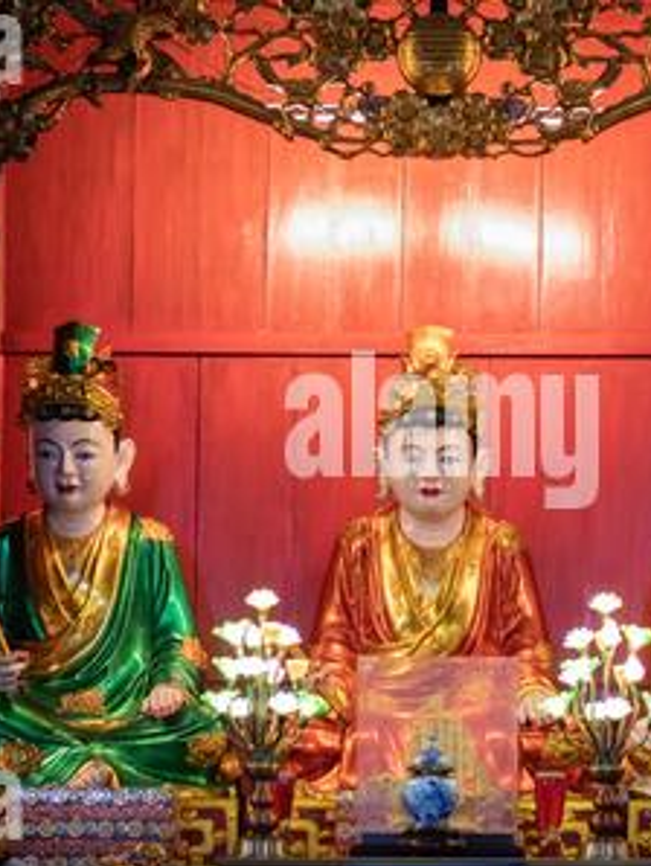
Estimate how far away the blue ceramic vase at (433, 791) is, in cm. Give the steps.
Opposite edges: (423, 742), (439, 830)
Actual size ≈ 22.2 cm
Apparent size = √((439 − 423)² + (830 − 742)²) = 89 px
Focal length ≈ 3470 px
Depth = focal length × actual size ÷ apparent size = 3470 × 22.2 ÷ 89 = 865.6 cm
